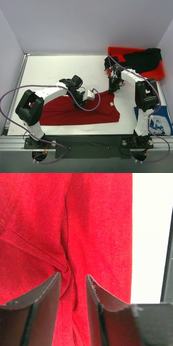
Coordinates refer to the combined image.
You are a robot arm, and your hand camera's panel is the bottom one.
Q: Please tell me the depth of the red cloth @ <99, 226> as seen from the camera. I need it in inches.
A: It's 7.3 in away.
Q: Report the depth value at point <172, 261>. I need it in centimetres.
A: Point <172, 261> sits about 24.3 cm away.
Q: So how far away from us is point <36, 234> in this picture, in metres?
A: 0.162 m.
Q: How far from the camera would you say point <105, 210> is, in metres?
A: Point <105, 210> sits about 0.184 m away.
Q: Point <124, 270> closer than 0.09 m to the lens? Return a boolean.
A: False
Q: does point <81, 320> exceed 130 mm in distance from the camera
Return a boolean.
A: True
